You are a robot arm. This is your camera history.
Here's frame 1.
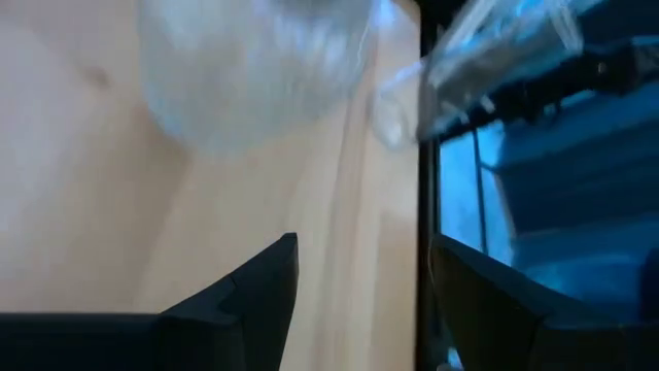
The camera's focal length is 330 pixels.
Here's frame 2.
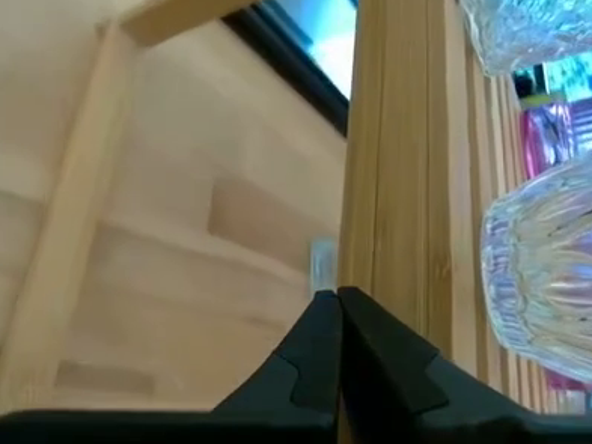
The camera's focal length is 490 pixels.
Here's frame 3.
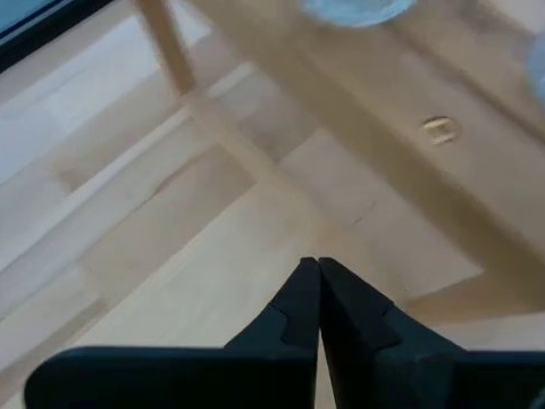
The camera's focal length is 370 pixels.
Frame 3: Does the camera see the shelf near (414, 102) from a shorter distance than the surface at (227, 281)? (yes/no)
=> yes
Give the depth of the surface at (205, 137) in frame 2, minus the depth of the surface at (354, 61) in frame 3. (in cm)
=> 19.2 centimetres
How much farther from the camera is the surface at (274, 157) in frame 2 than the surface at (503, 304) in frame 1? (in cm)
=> 30.2 centimetres
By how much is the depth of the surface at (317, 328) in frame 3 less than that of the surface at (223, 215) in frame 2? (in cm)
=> 24.5 centimetres
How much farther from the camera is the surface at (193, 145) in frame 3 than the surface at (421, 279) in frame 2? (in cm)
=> 18.6 centimetres
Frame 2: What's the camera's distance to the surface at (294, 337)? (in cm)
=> approximately 7.9 centimetres
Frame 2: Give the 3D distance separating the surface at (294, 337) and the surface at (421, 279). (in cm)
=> approximately 4.5 centimetres
